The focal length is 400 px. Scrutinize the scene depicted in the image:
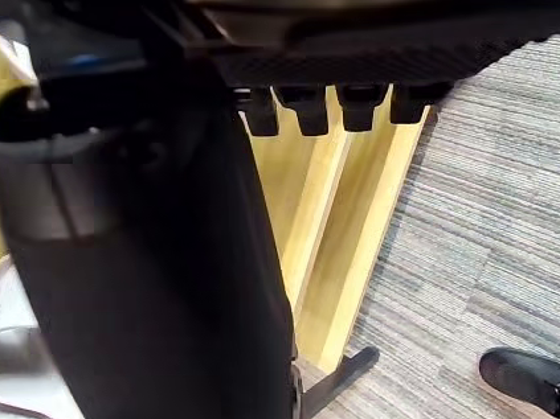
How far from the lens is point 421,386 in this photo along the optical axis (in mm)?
622

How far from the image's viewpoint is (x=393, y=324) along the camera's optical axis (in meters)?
0.645

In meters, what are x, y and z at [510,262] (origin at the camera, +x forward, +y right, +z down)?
(0.535, 0.321, 0.074)

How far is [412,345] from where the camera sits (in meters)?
0.628

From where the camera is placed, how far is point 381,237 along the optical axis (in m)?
0.593

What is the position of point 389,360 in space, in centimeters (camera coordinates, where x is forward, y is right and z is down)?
(65.1, 18.1, 24.6)

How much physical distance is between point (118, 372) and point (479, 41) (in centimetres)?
6.5

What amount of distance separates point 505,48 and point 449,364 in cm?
63.6

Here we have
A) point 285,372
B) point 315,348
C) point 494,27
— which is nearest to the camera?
point 494,27

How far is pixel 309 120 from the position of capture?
0.129m

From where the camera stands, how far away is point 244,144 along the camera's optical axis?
0.200 feet

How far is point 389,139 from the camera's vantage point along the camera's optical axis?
0.568 m

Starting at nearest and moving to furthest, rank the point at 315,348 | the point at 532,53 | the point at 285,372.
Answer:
the point at 285,372
the point at 532,53
the point at 315,348

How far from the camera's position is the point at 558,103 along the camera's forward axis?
48.8cm

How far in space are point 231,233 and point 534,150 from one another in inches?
22.71

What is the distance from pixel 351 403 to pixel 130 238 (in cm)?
74.5

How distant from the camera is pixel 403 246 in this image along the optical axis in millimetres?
627

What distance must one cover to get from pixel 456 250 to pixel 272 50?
59.3 cm

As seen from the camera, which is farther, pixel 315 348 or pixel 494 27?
pixel 315 348

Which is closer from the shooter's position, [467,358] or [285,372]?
[285,372]

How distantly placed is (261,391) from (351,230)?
1.808ft

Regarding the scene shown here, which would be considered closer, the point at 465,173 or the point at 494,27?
the point at 494,27

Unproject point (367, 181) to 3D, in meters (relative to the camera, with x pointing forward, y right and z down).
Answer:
(0.581, 0.131, -0.042)
